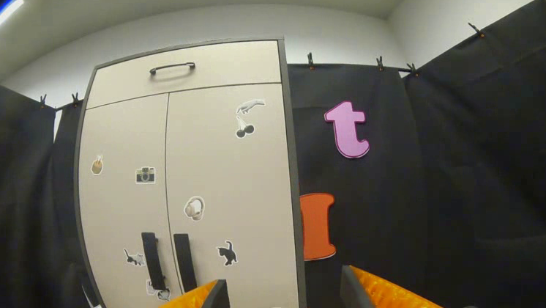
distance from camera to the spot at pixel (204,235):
42.4 cm.
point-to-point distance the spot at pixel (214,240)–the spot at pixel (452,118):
118.5 cm.
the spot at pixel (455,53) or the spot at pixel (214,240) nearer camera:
The spot at pixel (214,240).
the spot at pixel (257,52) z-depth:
54.1 cm.
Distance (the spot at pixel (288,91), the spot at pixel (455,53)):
105.5 cm.
